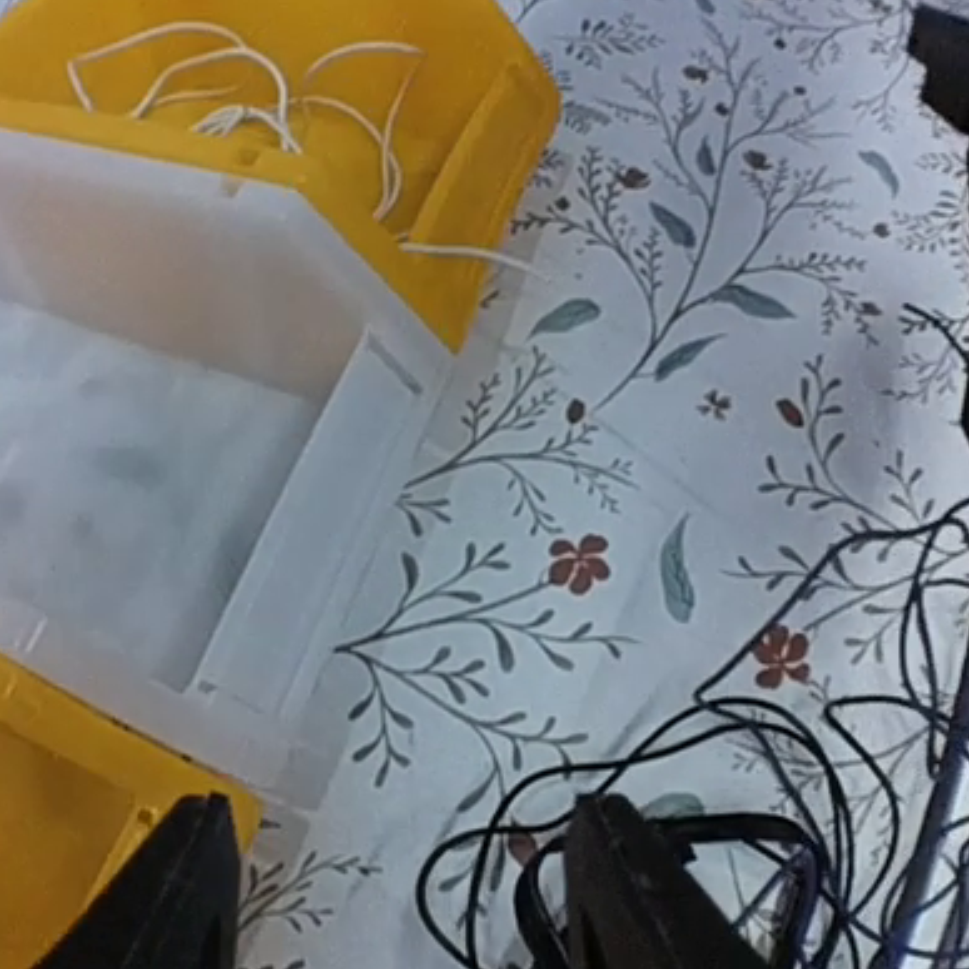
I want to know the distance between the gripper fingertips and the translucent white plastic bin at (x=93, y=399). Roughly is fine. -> 19 cm
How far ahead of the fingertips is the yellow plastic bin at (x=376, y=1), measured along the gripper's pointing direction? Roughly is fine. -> 24 cm
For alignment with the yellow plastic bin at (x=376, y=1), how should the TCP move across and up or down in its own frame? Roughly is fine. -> Left 1 cm and up 9 cm
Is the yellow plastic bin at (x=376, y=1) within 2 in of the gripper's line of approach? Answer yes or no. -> No
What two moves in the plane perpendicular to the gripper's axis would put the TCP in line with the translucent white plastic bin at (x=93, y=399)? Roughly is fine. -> Left 10 cm and down 2 cm
